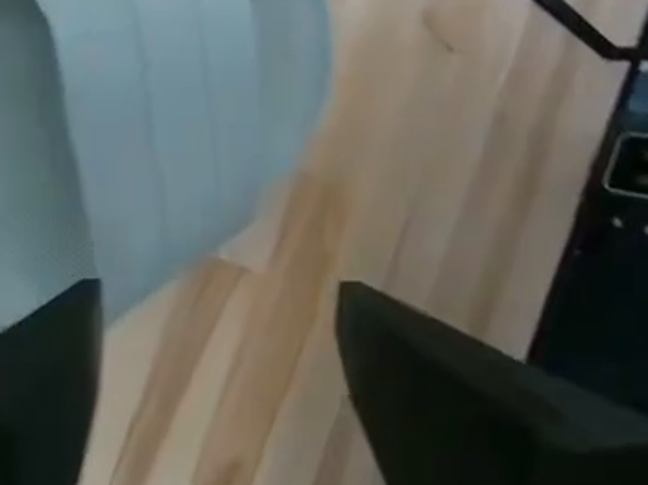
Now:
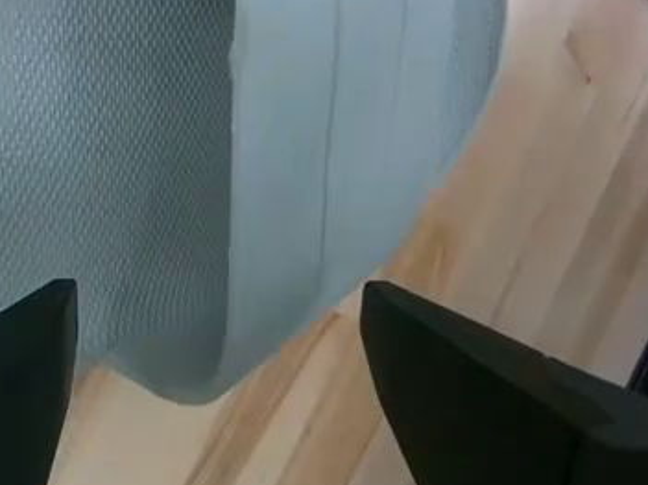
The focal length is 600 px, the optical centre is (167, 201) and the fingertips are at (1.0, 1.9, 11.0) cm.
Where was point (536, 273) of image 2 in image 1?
[431, 215]
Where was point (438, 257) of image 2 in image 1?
[331, 210]
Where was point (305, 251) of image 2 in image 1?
[155, 239]
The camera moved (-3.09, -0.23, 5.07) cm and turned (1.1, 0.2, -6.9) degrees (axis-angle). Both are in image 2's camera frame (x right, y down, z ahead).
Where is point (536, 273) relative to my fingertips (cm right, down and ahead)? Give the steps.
Match in image 1: (431, 215)
Lens distortion: small
Corrected for the turn = (431, 215) rotated by (-1.1, -0.2, 6.9) degrees = (425, 258)
Parallax in x = 425 - 536 = -111 px
Pixels from centre = 425 - 167 = 258 px
Depth = (focal length × move right - pixels from centre × move ahead) / parallax = (600 × (-3.09) - 258 × 5.07) / (-111) = (-1854 - 1308.06) / (-111) = -3162.06 / (-111) = 28.5 cm
Right of the camera ≈ 17.7 cm
Down from the camera ≈ 3.5 cm
Offset = (right, down, depth) - fingertips = (17.7, 3.5, 28.5) - (1.0, 1.9, 11.0) = (16.7, 1.6, 17.5) cm
Between the fingers? no
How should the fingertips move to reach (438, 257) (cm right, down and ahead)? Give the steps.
Match in image 1: (331, 210)
Lens distortion: small
Corrected for the turn = (331, 210) rotated by (-1.1, -0.2, 6.9) degrees = (326, 241)
Parallax in x = 326 - 438 = -112 px
Pixels from centre = 326 - 167 = 159 px
Depth = (focal length × move right - pixels from centre × move ahead) / parallax = (600 × (-3.09) - 159 × 5.07) / (-112) = (-1854 - 806.13) / (-112) = -2660.13 / (-112) = 23.8 cm
Right of the camera = (x - centre x) × depth / focal length = (438 - 167) × 23.8 / 600 = 10.7 cm
Down from the camera = (y - centre y) × depth / focal length = (257 - 201) × 23.8 / 600 = 2.2 cm
Offset = (right, down, depth) - fingertips = (10.7, 2.2, 23.8) - (1.0, 1.9, 11.0) = (9.7, 0.3, 12.8) cm
Between the fingers? no
